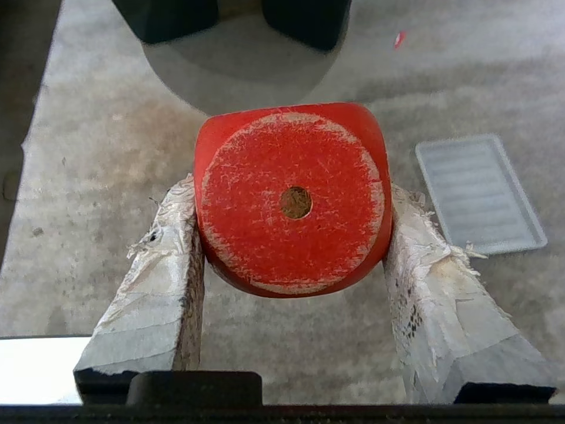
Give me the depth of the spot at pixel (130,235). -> roughly 80.4 cm
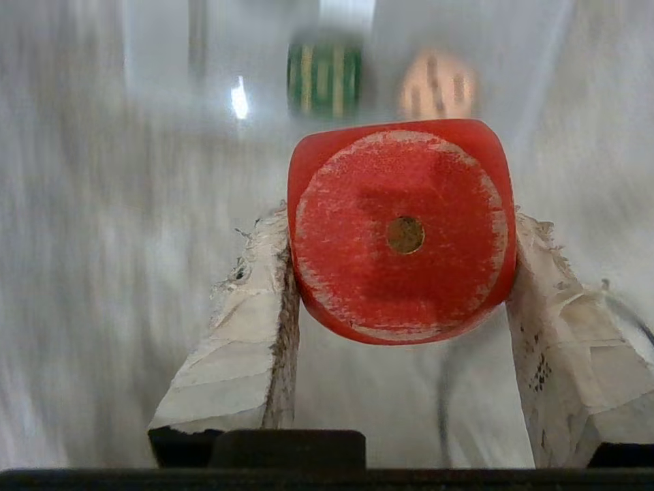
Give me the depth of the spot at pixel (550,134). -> roughly 35.9 cm
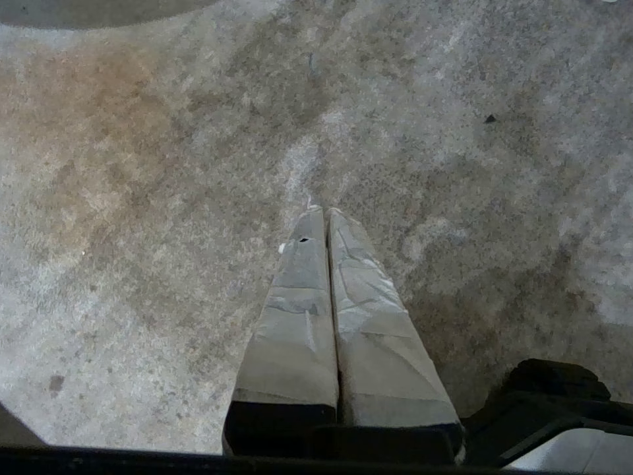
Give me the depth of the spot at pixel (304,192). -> roughly 56.9 cm
